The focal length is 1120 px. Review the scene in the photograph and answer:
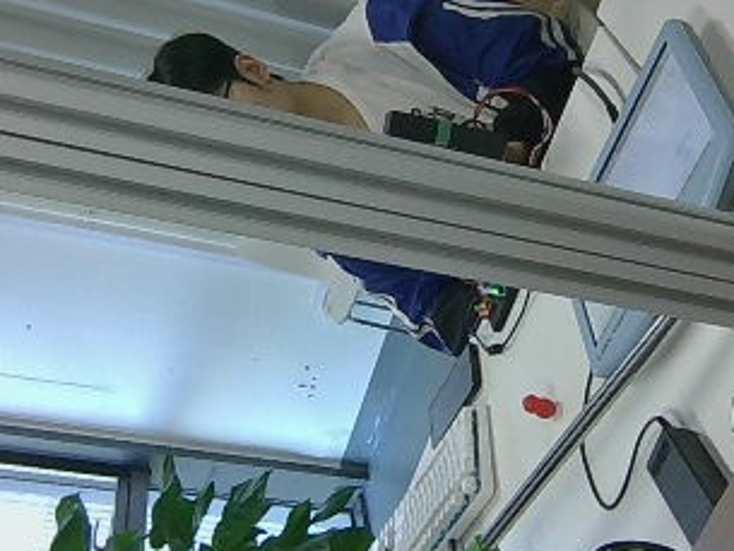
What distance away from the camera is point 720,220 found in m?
0.616

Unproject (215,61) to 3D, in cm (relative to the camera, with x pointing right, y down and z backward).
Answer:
(-22.2, -31.5, -164.6)

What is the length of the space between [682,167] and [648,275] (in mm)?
391

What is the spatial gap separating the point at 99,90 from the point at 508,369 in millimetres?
902

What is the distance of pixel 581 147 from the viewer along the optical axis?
126.3 cm

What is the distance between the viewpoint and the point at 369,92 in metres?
1.668

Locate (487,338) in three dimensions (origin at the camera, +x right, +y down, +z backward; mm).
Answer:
(155, 80, -1436)

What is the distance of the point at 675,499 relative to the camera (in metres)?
0.899

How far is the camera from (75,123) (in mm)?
531

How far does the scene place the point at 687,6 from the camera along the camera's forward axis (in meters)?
1.084

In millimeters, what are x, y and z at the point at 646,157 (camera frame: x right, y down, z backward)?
(264, -111, -1042)

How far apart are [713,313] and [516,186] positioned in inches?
5.81

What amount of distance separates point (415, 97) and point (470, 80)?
0.304ft

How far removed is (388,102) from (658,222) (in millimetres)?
1091

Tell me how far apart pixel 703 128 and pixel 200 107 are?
54.9cm

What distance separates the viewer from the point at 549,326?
1258mm

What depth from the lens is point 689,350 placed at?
0.969 m

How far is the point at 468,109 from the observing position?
1596 millimetres
